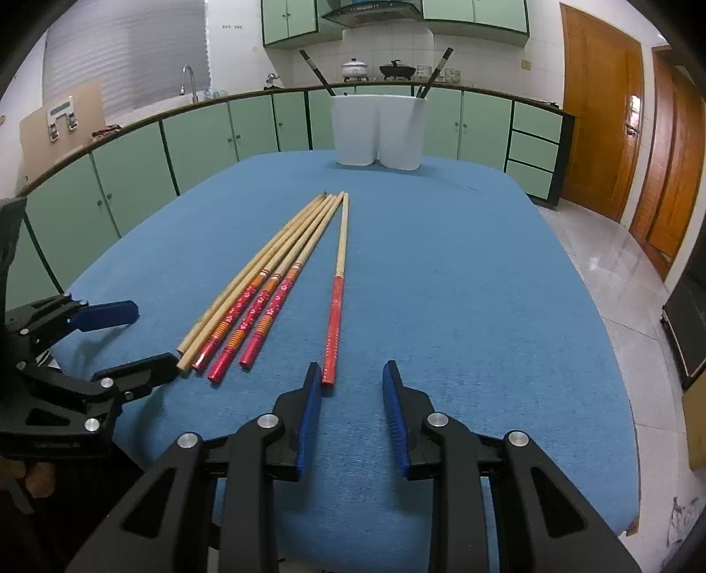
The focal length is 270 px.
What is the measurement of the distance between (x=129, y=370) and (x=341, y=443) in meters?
0.111

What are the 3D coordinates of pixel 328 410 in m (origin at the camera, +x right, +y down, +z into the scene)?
(-0.011, 0.051, 0.118)

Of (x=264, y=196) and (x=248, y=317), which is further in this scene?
(x=264, y=196)

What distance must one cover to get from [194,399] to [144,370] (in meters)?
0.032

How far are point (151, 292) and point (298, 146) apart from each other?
90.04 inches

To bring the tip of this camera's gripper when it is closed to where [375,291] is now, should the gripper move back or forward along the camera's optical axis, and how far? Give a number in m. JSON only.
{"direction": "forward", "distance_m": 0.047}

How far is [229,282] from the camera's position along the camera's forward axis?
191mm

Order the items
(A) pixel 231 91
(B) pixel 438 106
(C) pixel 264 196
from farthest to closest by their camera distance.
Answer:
(A) pixel 231 91 → (B) pixel 438 106 → (C) pixel 264 196

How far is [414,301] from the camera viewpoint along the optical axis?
6.65 inches

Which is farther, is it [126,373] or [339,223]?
[339,223]

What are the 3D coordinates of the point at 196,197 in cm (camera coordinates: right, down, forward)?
(-25.8, -16.9, 36.8)

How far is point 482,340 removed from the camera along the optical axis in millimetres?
143

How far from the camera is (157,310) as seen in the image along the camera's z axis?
0.561 feet

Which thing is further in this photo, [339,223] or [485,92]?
[485,92]

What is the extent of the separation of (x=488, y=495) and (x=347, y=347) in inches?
4.12

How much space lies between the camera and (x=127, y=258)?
241 millimetres

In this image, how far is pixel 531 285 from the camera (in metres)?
0.177

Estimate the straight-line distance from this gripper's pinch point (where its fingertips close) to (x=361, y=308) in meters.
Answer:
0.049

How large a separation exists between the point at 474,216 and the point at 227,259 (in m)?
0.251

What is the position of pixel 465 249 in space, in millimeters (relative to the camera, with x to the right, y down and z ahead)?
(95, -43, 212)

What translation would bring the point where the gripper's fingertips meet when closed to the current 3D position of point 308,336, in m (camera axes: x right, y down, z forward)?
(-0.026, -0.016, 0.022)

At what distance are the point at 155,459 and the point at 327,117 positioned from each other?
8.085 feet

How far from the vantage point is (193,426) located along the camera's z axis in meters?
0.108

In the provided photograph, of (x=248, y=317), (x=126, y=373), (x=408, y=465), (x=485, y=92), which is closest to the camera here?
(x=408, y=465)

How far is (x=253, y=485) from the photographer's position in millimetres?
51

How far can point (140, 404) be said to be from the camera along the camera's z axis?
0.372 feet

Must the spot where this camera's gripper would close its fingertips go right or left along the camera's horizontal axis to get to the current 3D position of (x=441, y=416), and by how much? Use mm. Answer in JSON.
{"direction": "right", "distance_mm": 27}
